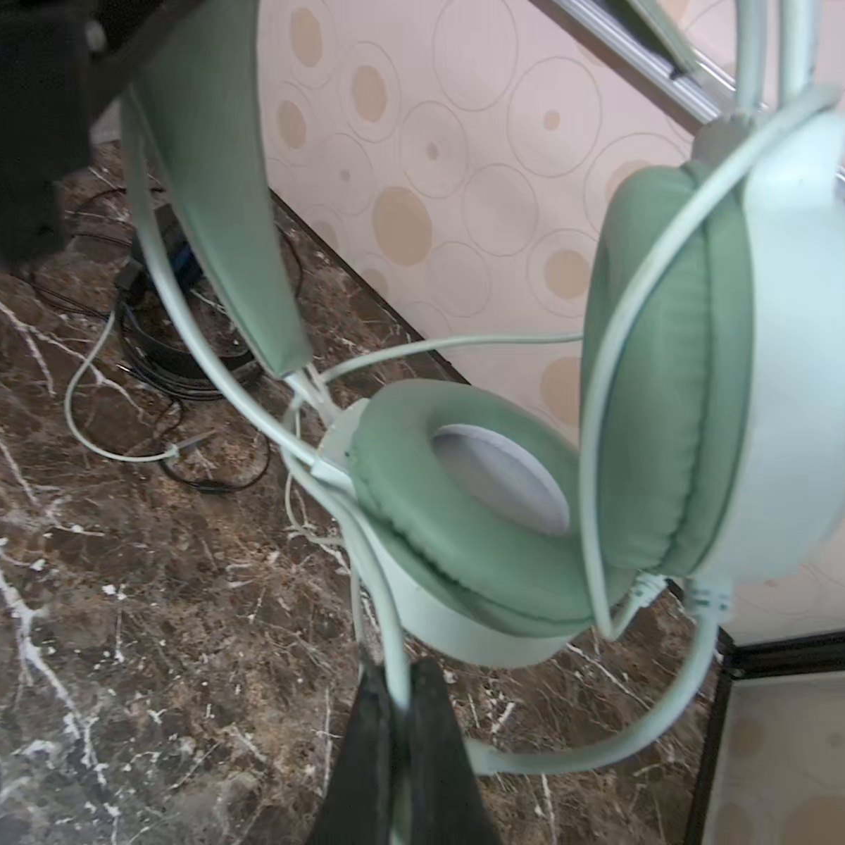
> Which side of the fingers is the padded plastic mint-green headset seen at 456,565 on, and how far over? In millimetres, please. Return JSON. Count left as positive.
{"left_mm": -16}
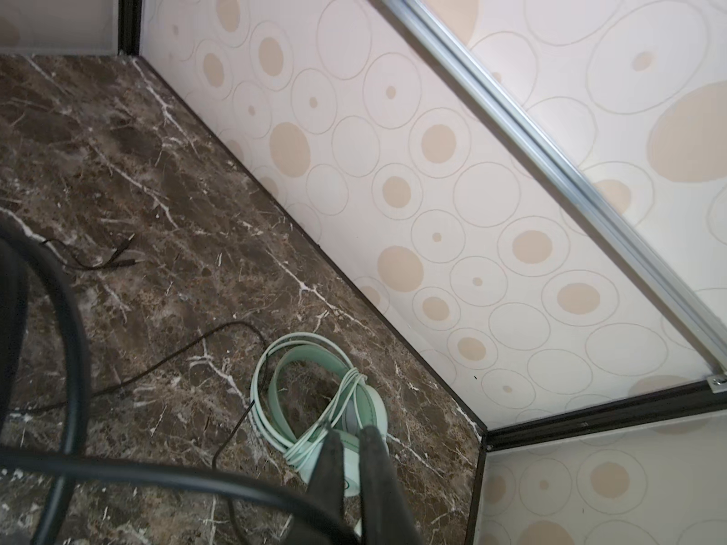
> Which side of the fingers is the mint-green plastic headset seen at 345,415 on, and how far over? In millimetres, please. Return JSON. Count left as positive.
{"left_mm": 7}
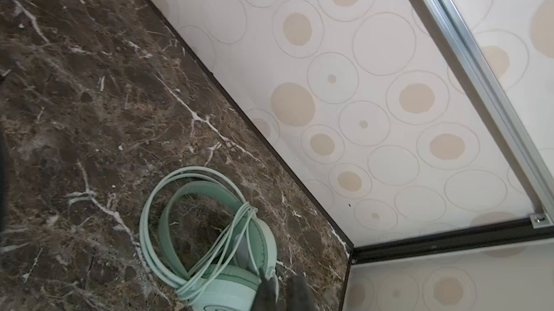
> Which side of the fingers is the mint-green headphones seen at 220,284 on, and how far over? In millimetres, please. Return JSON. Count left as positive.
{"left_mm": 79}
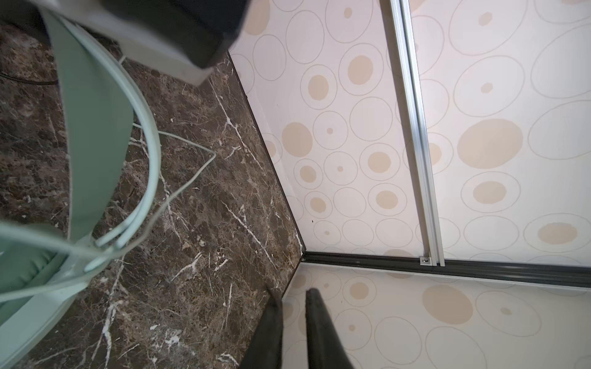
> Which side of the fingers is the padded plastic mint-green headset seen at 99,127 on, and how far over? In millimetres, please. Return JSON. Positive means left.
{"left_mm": 111}
